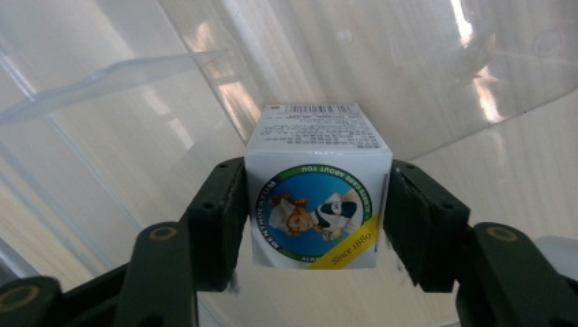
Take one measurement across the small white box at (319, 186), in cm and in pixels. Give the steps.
Real size ≈ 3.8 cm
Edges: (248, 186), (387, 186)
Size in the image = 387 − 248 = 139 px
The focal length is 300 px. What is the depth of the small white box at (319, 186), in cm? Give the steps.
Depth = focal length × real size / size in the image = 300 × 3.8 / 139 = 8.2 cm
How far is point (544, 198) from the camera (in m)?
0.17
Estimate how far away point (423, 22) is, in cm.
13.4
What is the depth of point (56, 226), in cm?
18.8
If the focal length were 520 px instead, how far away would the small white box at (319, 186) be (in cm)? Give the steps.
Depth = focal length × real size / size in the image = 520 × 3.8 / 139 = 14.2 cm
